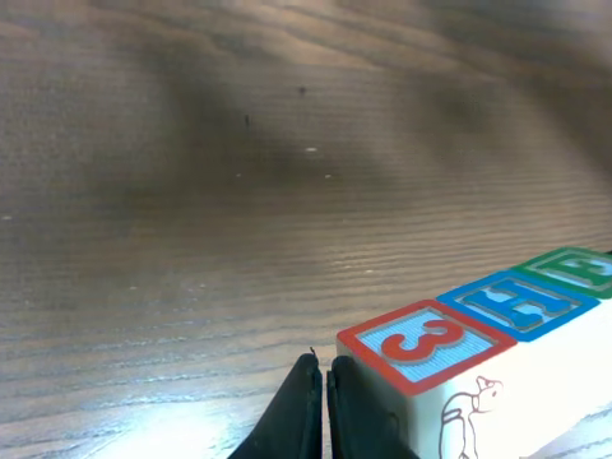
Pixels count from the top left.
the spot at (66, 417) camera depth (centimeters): 17.7
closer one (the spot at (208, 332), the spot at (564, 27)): spot at (208, 332)
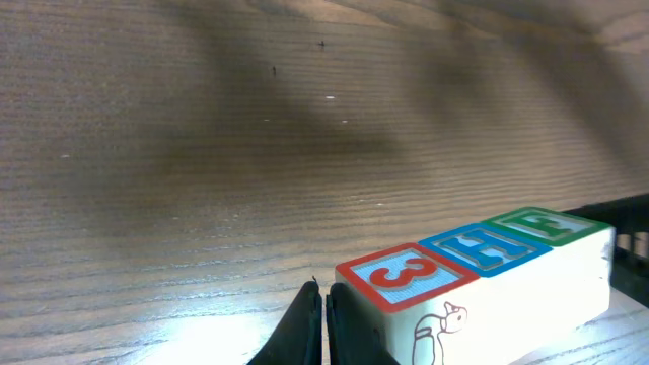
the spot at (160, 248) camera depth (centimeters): 16.9
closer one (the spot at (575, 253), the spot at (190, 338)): spot at (575, 253)
